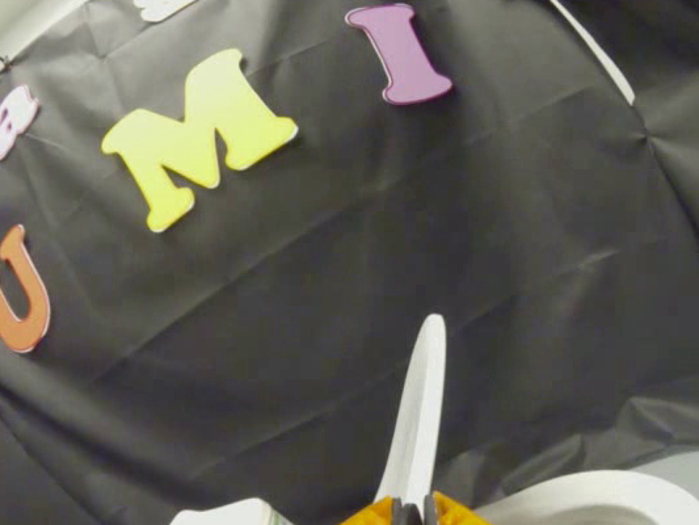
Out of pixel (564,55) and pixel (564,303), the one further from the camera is pixel (564,303).
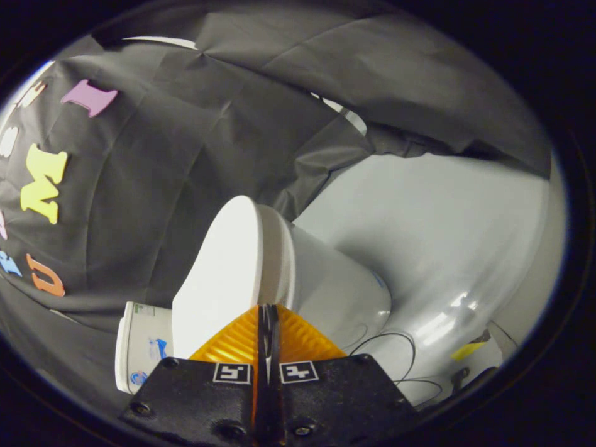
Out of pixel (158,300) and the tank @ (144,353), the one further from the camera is pixel (158,300).
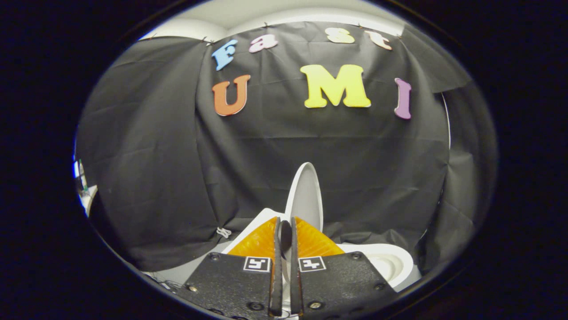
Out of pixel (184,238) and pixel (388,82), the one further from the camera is pixel (184,238).
